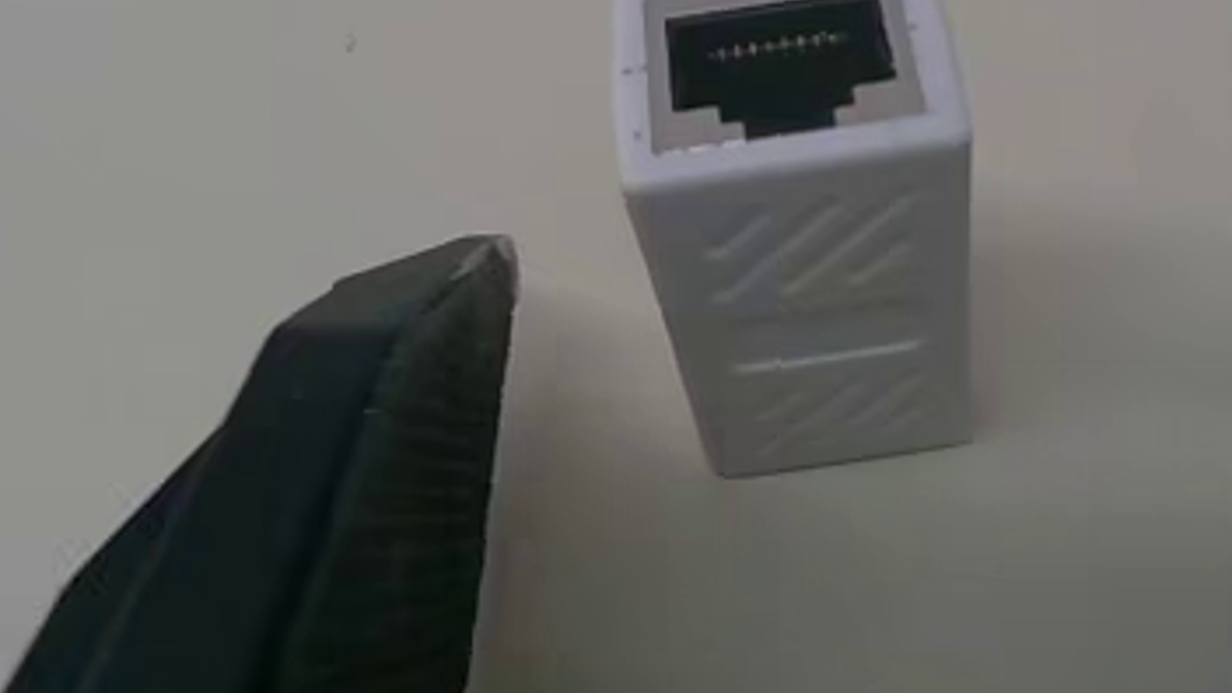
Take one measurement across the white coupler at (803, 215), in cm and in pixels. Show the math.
True span: about 2.0 cm
Edges: (637, 240), (969, 192)
Apparent span = sqrt((969 - 637)^2 + (240 - 192)^2) = 335 px
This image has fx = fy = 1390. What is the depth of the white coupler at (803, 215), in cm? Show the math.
Depth = focal length * true span / apparent span = 1390 * 2.0 / 335 = 8.3 cm
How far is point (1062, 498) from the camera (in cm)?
9.7
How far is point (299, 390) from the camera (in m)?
0.07
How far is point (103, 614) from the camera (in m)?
0.06
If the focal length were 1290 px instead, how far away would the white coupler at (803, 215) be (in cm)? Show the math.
Depth = focal length * true span / apparent span = 1290 * 2.0 / 335 = 7.7 cm
